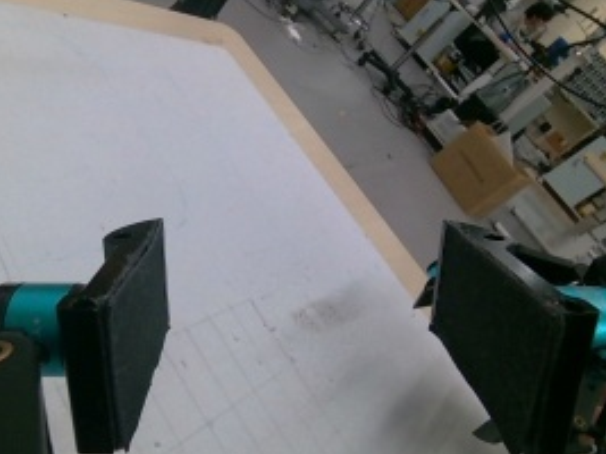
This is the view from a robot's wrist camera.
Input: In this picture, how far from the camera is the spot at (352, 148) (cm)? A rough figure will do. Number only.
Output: 233
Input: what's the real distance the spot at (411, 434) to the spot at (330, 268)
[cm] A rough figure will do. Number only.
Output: 13
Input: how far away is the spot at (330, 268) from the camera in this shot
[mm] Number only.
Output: 403
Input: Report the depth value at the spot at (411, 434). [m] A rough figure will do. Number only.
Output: 0.35
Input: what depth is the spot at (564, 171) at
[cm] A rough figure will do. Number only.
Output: 392
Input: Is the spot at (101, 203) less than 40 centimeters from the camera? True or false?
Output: True
